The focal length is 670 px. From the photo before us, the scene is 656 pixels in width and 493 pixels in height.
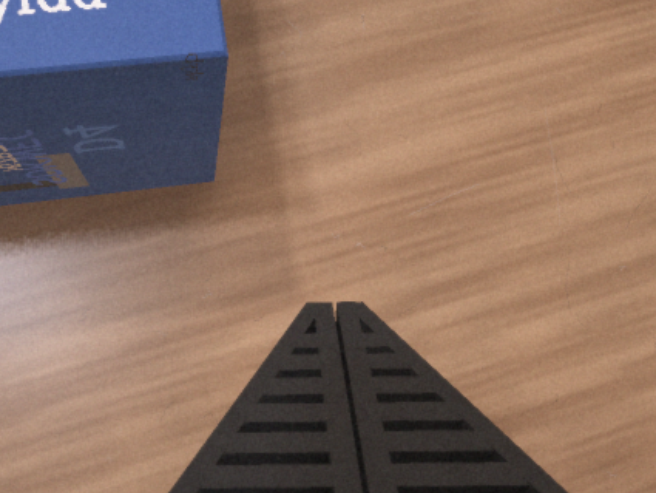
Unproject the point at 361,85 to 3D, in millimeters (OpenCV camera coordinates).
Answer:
(11, -54, 230)

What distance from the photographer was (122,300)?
0.203m

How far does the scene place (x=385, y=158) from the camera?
22.8 cm

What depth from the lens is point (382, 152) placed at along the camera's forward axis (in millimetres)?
228

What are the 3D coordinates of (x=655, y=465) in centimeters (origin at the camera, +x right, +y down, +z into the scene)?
(10.8, 7.3, 22.9)

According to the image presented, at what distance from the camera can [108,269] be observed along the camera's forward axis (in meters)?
0.204

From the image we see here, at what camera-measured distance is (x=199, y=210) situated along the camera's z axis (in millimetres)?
212

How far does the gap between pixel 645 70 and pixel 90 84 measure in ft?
0.672

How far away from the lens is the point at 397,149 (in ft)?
0.751

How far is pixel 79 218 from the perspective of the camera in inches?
8.05

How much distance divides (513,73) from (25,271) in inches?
6.95

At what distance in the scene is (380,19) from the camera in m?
0.235

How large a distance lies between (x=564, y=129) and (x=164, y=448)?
17.3 cm

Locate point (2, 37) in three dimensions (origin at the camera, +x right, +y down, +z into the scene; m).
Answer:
(-0.059, -0.037, 0.117)

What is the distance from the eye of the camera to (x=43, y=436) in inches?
7.56
